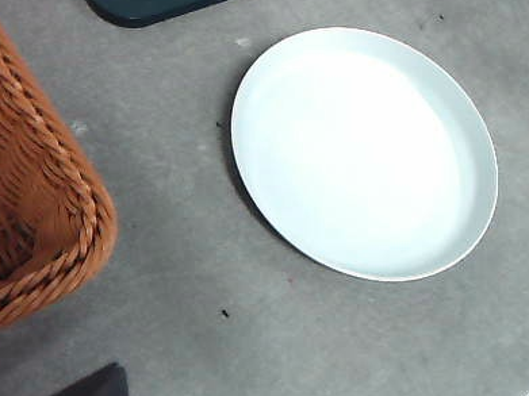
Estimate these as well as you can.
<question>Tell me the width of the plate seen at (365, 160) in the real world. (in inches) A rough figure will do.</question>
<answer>7 inches</answer>
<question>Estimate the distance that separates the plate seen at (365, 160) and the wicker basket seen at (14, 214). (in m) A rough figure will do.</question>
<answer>0.21 metres</answer>
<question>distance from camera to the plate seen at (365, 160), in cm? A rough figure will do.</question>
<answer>42 centimetres</answer>
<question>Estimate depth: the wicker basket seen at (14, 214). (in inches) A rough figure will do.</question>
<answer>12 inches</answer>
